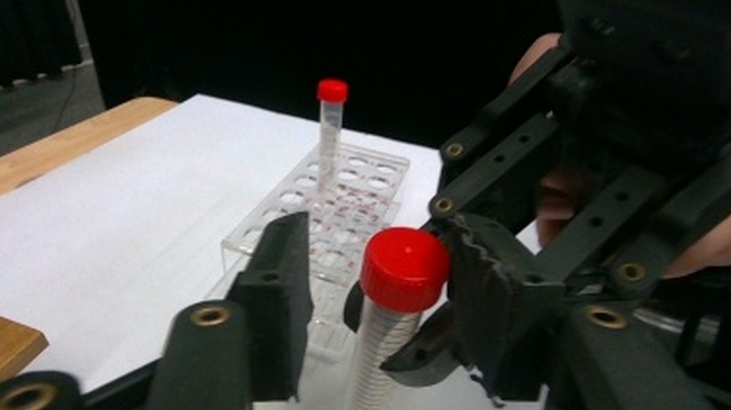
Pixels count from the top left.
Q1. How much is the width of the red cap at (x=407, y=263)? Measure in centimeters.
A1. Around 2.0 centimeters

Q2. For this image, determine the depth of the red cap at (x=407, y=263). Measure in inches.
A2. Around 4.0 inches

